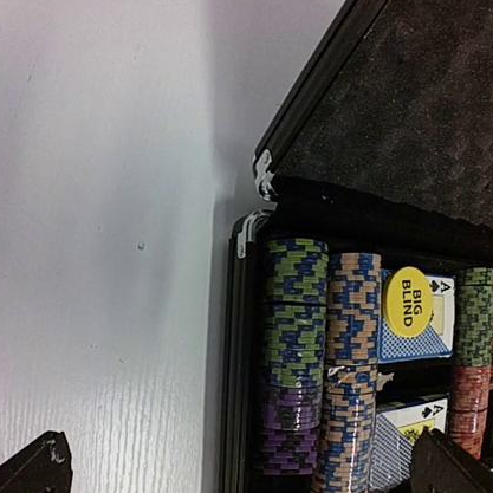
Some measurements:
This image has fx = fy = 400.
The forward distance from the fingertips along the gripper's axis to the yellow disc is 0.17 m.
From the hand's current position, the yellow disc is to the right.
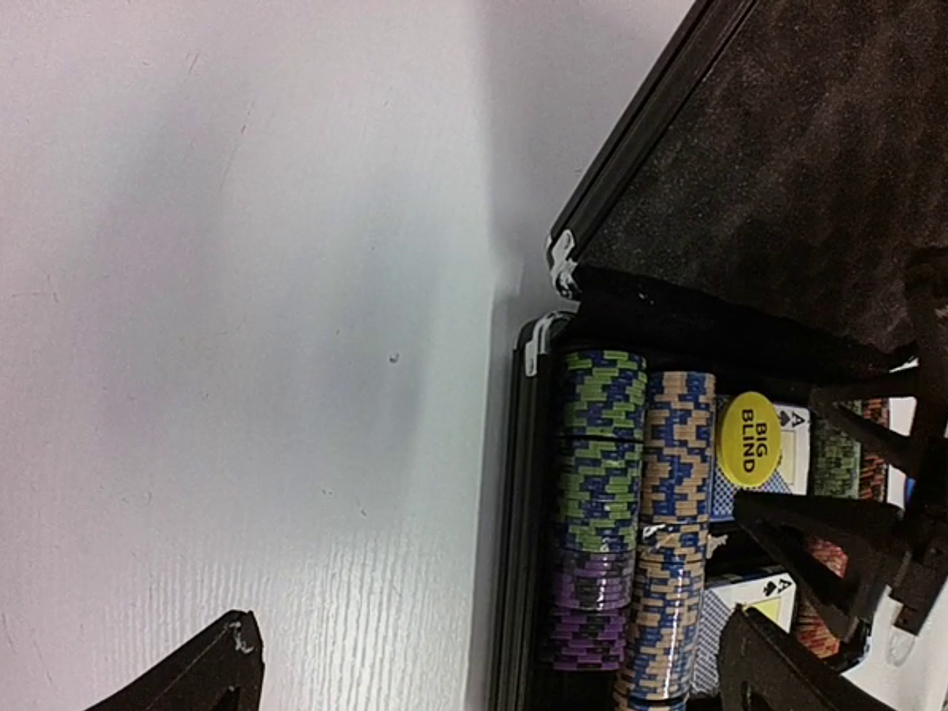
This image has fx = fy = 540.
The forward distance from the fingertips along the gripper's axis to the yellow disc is 0.16 m.
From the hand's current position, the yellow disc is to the right.
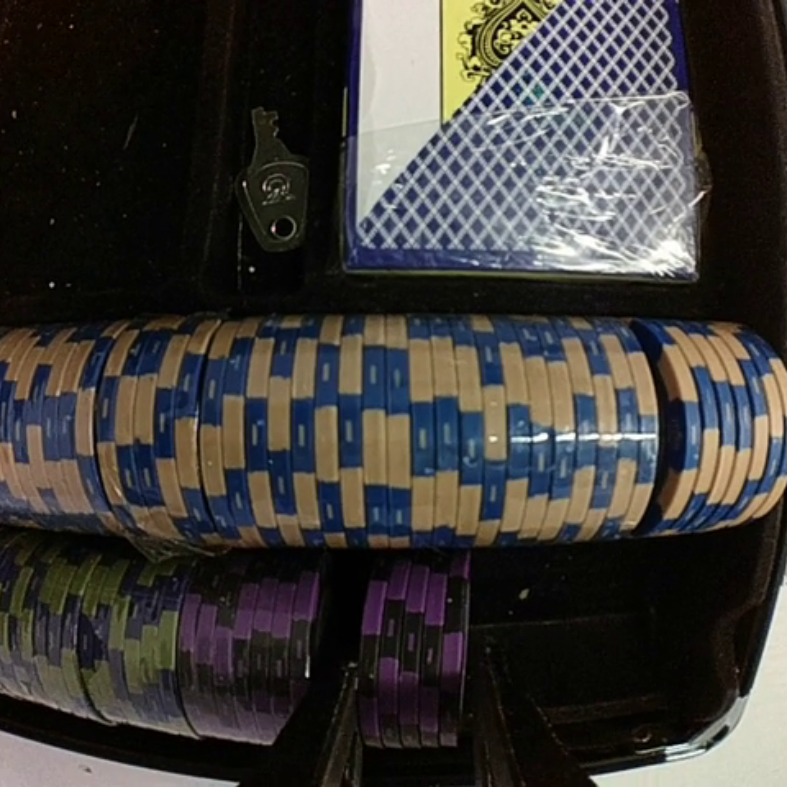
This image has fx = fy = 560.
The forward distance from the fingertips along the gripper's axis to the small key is 0.05 m.
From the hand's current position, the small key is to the left.
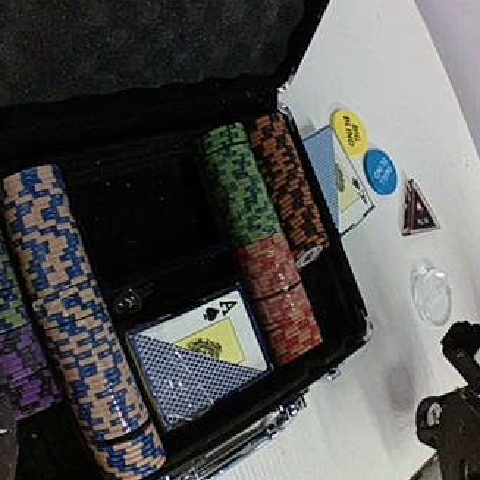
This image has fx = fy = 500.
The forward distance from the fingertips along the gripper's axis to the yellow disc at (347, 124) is 0.41 m.
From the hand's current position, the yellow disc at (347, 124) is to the right.
